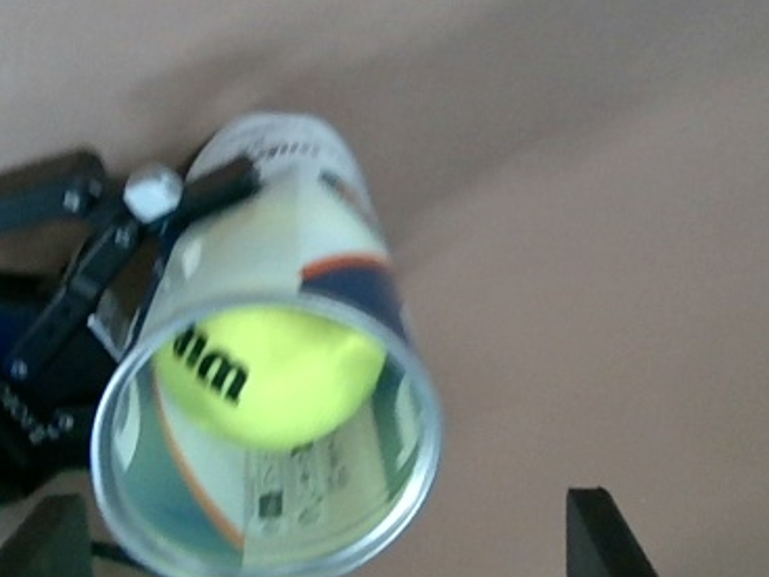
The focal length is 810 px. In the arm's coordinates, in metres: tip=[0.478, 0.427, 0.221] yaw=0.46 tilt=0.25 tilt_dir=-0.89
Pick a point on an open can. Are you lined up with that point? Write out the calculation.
Open can: at (264, 387)
Spot straight below the gripper: (327, 347)
Offset right in the picture ≈ -0.018 m
Offset up in the picture ≈ -0.011 m
Picture right, in the arm's axes = (cos(yaw), sin(yaw)) = (cos(0.46), sin(0.46)) = (0.896, 0.444)
Picture up, in the arm's axes = (-sin(yaw), cos(yaw)) = (-0.444, 0.896)
Move = offset right × picture right + offset up × picture up = -0.018 × (0.896, 0.444) + (-0.011) × (-0.444, 0.896) = (-0.011, -0.018) m
Target = tip + move = (0.478, 0.427) + (-0.011, -0.018) = (0.467, 0.409) m
Distance to move = √((-0.011)² + (-0.018)²) = 0.021 m
Lined up (within 0.02 m)? 0.021 ≥ 0.02, so no
